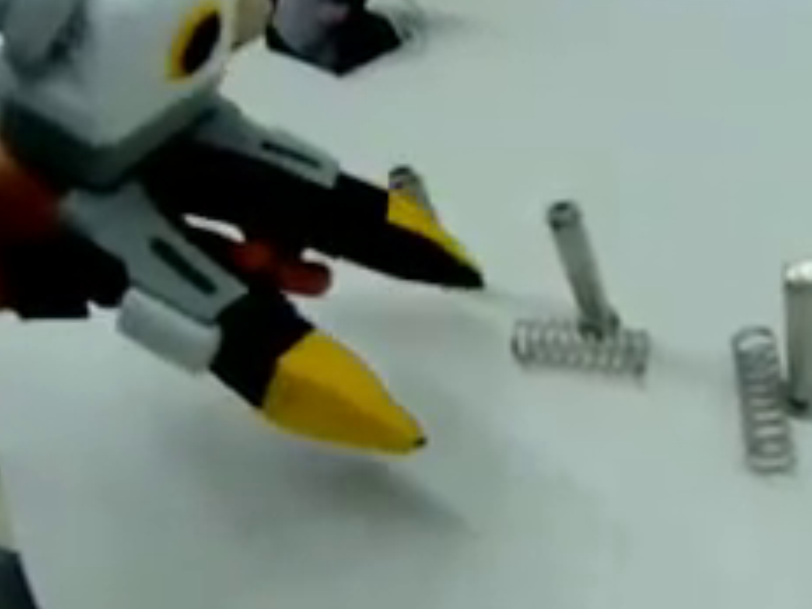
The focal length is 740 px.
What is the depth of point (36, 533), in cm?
29.7
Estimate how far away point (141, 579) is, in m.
0.26
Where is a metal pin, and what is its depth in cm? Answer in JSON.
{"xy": [799, 285], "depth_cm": 19.3}
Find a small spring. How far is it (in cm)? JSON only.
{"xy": [551, 344], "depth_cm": 28.3}
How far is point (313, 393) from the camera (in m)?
0.20
